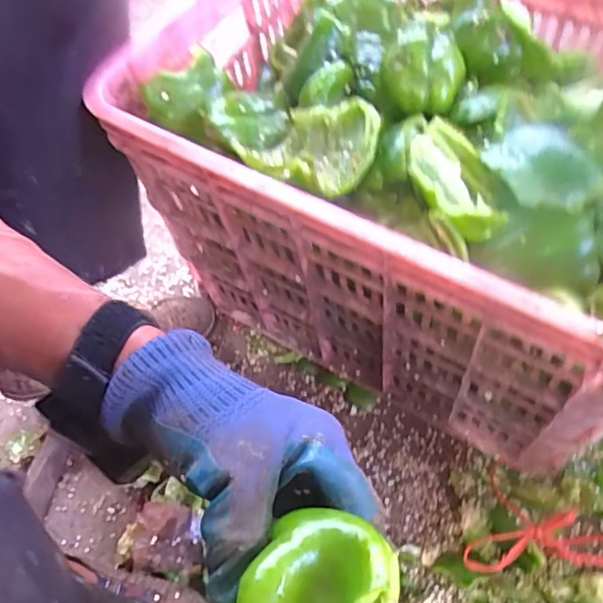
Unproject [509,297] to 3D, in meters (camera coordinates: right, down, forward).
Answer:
(0.136, -0.002, 0.344)

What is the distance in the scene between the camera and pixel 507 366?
41.9cm

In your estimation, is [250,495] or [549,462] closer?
[250,495]

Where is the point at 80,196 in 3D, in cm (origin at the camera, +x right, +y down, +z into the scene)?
(-20.4, -9.3, 55.1)

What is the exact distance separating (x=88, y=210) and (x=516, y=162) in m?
0.398

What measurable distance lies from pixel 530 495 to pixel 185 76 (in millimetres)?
501

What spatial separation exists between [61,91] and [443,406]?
1.458 feet

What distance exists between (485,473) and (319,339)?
0.765 ft

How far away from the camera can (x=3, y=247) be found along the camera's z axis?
0.974 ft

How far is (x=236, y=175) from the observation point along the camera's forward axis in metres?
0.425

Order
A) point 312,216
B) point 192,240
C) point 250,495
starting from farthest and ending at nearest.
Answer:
1. point 192,240
2. point 312,216
3. point 250,495

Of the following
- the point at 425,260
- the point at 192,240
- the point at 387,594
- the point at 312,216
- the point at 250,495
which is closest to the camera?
the point at 387,594

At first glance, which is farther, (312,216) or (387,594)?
(312,216)

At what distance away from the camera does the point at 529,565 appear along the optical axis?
1.515 ft

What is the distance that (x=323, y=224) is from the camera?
40.3 centimetres

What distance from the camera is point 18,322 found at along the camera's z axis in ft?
0.936

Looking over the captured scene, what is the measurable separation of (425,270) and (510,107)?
0.538 ft

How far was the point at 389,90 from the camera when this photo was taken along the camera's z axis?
464 mm

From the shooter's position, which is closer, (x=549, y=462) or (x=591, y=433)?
(x=591, y=433)

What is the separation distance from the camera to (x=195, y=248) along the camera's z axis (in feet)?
2.007

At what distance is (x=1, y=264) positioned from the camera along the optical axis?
0.954ft

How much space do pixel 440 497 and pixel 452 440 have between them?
0.067m

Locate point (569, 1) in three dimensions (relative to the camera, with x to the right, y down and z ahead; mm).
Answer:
(253, -274, 531)
